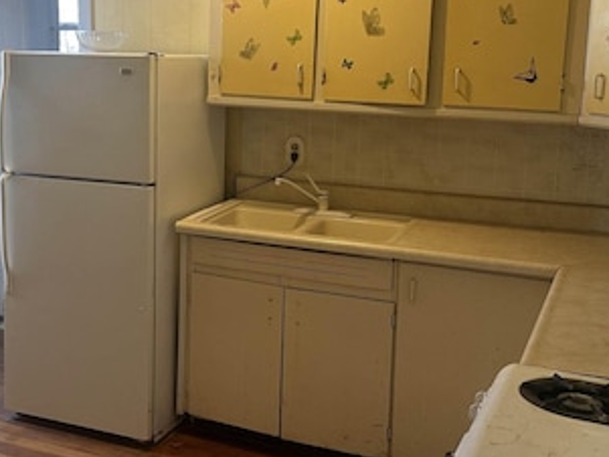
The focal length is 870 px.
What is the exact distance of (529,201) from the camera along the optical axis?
3.51 m

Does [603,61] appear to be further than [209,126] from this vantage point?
No

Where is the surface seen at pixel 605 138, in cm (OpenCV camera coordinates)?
(111, -34, 337)

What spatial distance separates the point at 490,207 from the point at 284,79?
3.18 feet

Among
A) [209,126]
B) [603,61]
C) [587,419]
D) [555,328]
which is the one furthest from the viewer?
[209,126]

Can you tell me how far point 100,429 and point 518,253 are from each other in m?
1.76

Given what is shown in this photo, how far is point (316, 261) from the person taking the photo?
127 inches

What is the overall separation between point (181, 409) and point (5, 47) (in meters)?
2.23

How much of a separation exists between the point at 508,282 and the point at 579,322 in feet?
2.12

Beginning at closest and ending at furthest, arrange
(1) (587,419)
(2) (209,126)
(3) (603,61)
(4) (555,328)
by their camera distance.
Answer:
(1) (587,419) → (4) (555,328) → (3) (603,61) → (2) (209,126)

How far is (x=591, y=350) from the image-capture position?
7.05 ft

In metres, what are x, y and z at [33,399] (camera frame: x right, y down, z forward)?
(-1.13, 0.71, 3.57)

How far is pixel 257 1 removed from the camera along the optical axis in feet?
10.9

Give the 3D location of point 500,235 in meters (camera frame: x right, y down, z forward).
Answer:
(0.72, 0.02, 3.36)

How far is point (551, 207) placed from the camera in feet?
11.4

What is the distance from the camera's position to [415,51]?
10.5ft

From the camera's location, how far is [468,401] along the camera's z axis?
3.13 m

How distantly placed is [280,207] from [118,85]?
94cm

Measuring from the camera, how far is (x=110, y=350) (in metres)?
3.41

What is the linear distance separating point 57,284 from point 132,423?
0.63 m

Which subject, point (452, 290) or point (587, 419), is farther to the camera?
point (452, 290)

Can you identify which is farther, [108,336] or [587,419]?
[108,336]

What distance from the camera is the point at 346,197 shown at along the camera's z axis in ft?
12.3
